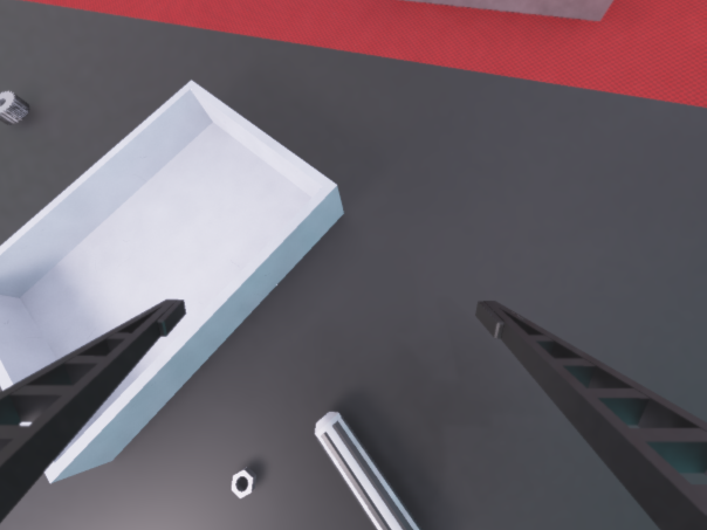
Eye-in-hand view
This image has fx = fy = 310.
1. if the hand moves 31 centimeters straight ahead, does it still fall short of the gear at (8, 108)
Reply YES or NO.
NO.
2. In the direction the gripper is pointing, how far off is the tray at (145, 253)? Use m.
About 0.086 meters.
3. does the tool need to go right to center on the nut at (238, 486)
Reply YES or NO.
NO.
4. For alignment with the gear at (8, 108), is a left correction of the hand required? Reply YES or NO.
YES.
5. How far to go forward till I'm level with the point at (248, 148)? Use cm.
About 12.2 centimeters.
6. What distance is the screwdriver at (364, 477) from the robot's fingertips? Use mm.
About 78 millimeters.
